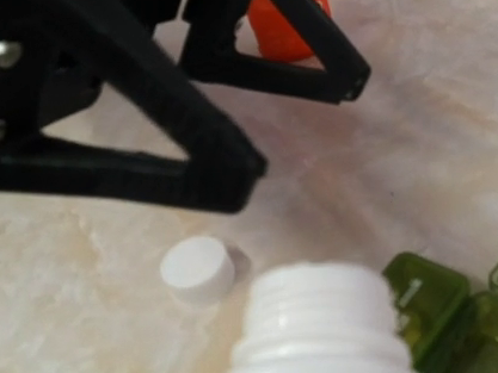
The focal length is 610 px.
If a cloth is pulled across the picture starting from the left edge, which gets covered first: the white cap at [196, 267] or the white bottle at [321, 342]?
The white cap.
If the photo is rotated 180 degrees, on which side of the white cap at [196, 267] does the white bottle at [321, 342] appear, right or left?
Left.
